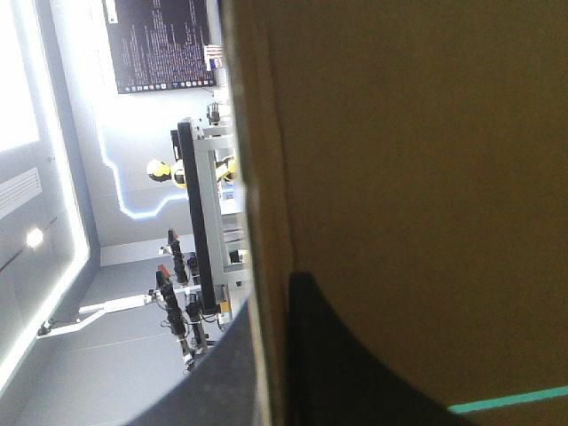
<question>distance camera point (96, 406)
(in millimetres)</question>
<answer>About 4156 mm.</answer>
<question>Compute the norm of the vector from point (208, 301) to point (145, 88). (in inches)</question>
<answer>About 167.2 in.</answer>
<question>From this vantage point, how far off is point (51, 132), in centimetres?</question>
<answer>About 535.5 cm.</answer>
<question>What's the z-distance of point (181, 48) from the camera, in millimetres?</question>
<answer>About 5886 mm.</answer>
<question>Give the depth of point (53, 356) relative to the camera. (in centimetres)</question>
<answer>About 471.6 cm.</answer>
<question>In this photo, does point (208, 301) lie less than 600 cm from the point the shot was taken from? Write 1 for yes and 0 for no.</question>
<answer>1</answer>
